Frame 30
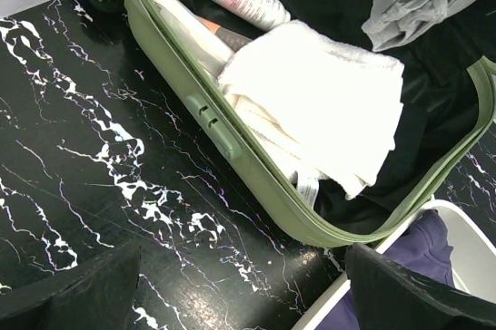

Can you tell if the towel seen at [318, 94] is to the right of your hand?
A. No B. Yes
B
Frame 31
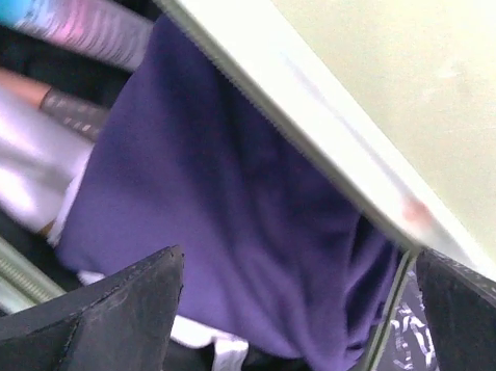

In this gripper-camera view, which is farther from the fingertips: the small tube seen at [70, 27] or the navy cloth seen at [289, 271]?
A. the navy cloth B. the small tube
B
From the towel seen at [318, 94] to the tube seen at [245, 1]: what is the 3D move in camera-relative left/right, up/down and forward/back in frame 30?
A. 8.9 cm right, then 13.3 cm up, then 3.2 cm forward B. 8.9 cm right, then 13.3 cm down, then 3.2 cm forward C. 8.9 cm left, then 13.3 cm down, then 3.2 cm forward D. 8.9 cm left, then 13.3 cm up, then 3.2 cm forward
D
